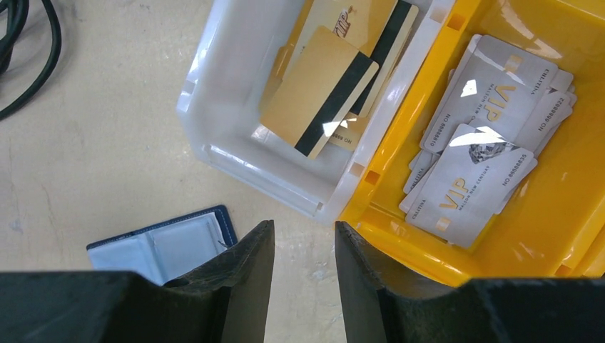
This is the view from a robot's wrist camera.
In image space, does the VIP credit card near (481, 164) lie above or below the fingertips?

above

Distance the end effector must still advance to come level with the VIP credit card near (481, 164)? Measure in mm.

73

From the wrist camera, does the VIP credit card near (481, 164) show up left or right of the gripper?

right

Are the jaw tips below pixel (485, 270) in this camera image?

no

